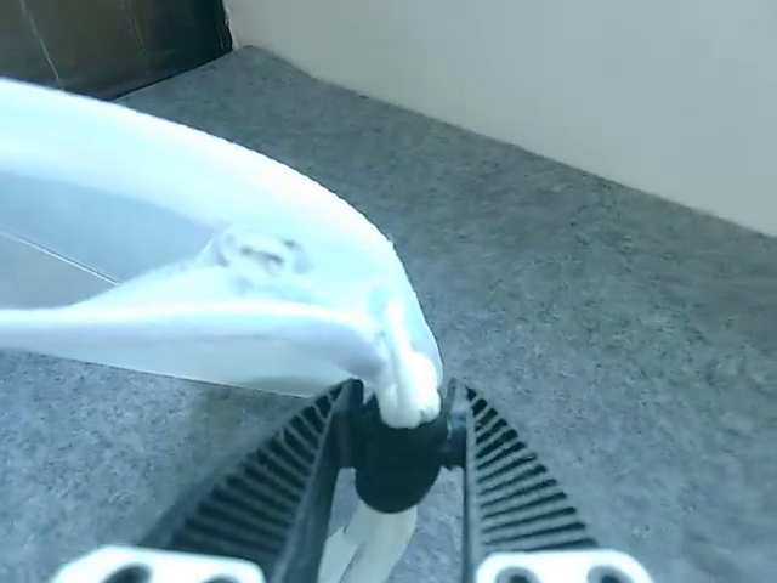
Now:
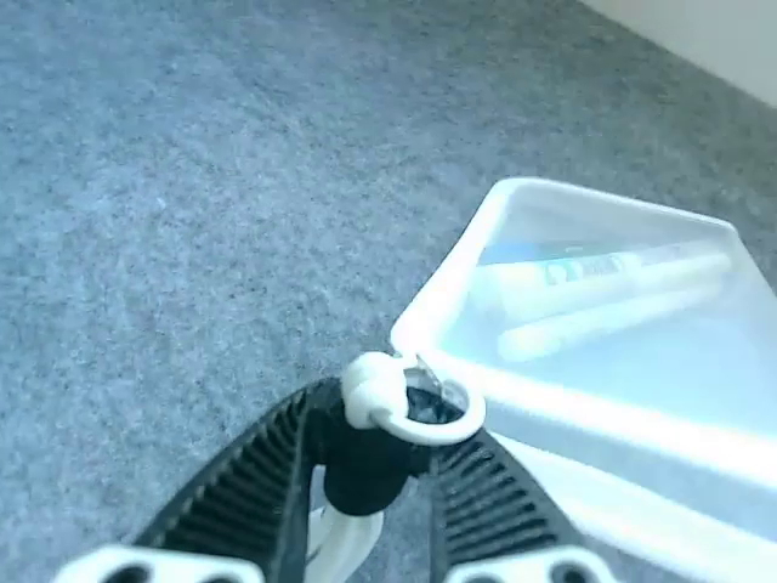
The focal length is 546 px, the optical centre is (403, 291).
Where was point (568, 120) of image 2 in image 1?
[533, 301]
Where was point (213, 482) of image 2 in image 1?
on the gripper
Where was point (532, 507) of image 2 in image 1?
on the gripper
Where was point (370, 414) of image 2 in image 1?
moved
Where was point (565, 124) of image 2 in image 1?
[529, 307]
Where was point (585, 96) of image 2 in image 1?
[546, 264]
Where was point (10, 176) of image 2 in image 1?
out of view
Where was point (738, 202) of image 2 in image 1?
[740, 370]
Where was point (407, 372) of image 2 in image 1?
moved
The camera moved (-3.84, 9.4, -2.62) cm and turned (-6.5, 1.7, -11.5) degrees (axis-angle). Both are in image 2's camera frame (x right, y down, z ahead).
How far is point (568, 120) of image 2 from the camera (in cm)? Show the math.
Same point in image 1: (533, 301)
Lens distortion: small
Without the rotation = (533, 301) rotated by (6.5, -1.7, 11.5) degrees = (518, 264)
Parallax in y = 264 - 120 = 144 px
Pixels from centre = 264 - 291 = -27 px
Depth = (focal length * move down - pixels from centre * move ahead) / parallax = (546 * 9.4 - (-27) * (-2.62)) / 144 = (5132.4 - 70.74) / 144 = 5061.66 / 144 = 35.2 cm
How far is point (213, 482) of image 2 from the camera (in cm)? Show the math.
Same point in image 1: it moves with the camera, so can't triangulate
Estimated depth: about 8.8 cm
